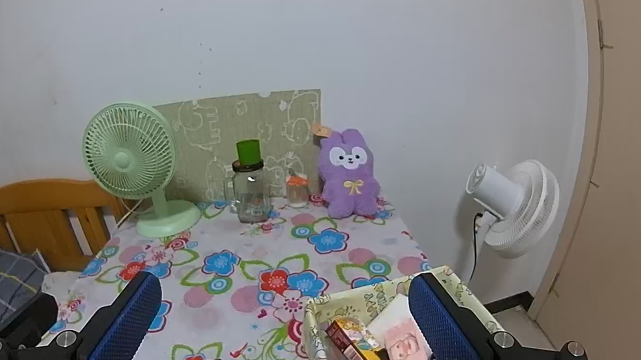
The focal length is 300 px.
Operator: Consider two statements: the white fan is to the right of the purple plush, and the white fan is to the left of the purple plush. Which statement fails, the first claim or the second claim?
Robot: The second claim
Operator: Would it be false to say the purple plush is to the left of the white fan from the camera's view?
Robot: No
